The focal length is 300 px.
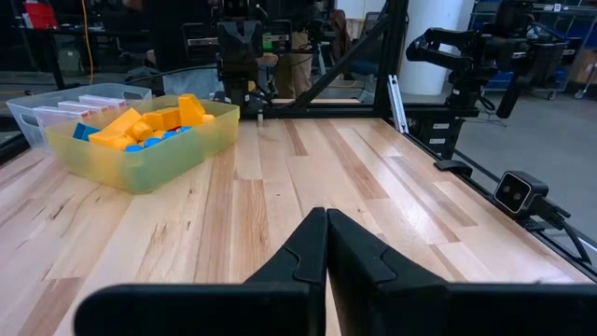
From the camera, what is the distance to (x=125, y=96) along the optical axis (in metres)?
0.643

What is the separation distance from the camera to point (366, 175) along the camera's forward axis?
491 mm

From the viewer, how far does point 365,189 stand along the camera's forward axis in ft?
1.489

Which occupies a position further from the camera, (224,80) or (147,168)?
(224,80)

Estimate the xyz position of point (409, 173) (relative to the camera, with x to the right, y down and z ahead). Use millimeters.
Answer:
(183, 4, 504)

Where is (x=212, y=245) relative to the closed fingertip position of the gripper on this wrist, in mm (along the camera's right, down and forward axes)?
(-107, 63, 221)

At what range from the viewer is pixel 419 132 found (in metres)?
0.812

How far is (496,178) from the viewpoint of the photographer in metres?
2.347

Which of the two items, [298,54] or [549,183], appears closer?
[298,54]

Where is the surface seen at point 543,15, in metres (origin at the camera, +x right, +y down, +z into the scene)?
(3.684, -2.355, 4.534)

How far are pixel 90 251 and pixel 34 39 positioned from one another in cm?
546.9

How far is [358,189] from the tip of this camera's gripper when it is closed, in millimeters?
349

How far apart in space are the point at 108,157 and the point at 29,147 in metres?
0.273

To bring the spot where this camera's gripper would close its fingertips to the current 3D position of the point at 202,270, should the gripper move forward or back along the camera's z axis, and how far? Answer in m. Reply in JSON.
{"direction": "forward", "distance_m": 0.190}

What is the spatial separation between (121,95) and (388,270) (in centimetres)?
72.8

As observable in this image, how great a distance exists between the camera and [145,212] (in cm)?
37.9

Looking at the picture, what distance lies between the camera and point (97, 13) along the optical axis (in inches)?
152.96

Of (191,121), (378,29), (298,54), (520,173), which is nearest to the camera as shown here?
(520,173)

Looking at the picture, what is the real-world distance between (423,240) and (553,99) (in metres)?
6.111

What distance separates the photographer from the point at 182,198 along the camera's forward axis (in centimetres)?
41.0

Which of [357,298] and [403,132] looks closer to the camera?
[357,298]

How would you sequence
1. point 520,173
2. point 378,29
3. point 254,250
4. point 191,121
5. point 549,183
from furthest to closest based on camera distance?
point 549,183
point 378,29
point 191,121
point 520,173
point 254,250

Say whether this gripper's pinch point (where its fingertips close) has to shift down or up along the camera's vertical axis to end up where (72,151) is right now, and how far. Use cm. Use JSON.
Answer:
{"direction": "up", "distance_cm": 4.6}

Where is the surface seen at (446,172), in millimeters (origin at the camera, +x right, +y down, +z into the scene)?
(249, 2, 514)

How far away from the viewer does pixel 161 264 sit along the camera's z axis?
11.95 inches

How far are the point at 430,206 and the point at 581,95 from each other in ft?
21.313

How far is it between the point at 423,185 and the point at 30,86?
5.064 meters
